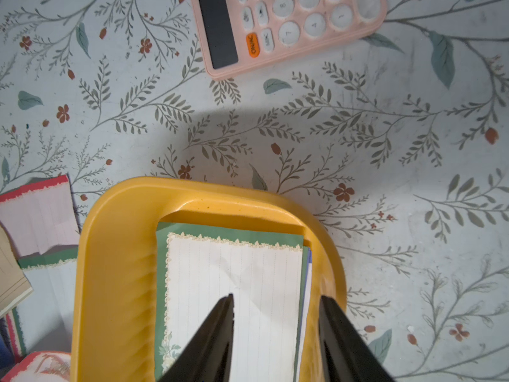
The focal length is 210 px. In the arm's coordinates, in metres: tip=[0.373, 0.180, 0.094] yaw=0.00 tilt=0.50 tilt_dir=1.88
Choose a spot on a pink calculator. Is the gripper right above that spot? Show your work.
Pink calculator: pixel (253, 33)
Where the gripper would land: (296, 257)
Error right in the picture ≈ -0.033 m
Error up in the picture ≈ 0.159 m
Picture right, in the arm's axes = (cos(yaw), sin(yaw)) = (cos(0.00), sin(0.00)) = (1.000, 0.000)
Picture up, in the arm's axes = (-sin(yaw), cos(yaw)) = (0.000, 1.000)
Move = error right × picture right + error up × picture up = -0.033 × (1.000, 0.000) + 0.159 × (0.000, 1.000) = (-0.033, 0.159) m
Target = tip + move = (0.373, 0.180) + (-0.033, 0.159) = (0.340, 0.339) m
Distance to move = √((-0.033)² + 0.159²) = 0.162 m
Lined up (within 0.02 m)? 0.162 ≥ 0.02, so no
